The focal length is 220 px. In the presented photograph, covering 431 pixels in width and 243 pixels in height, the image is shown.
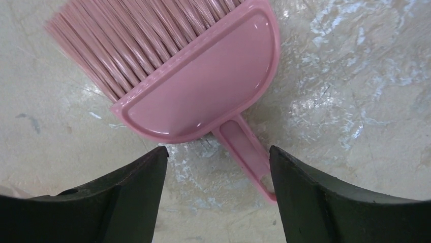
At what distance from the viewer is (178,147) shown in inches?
6.53

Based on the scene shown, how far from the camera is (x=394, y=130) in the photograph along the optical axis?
146mm

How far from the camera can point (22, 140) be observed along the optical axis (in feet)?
0.581

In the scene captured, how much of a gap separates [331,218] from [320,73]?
98 millimetres

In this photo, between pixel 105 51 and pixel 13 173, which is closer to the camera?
pixel 105 51

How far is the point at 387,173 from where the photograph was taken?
0.519 ft

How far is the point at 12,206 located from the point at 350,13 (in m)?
0.160

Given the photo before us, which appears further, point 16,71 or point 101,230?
point 16,71

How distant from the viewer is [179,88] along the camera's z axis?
144mm

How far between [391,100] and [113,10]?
0.601 feet

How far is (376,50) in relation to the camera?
129 mm

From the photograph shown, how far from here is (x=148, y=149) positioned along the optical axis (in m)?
0.169

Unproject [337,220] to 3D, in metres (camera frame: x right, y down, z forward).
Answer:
(0.033, 0.027, 0.062)

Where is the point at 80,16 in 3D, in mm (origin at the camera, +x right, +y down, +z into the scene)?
(-86, -67, 135)

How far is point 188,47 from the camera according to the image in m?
0.132

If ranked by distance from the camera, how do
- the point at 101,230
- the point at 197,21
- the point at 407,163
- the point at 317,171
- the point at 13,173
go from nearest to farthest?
the point at 101,230 → the point at 317,171 → the point at 197,21 → the point at 407,163 → the point at 13,173

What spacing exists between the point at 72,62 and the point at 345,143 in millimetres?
196
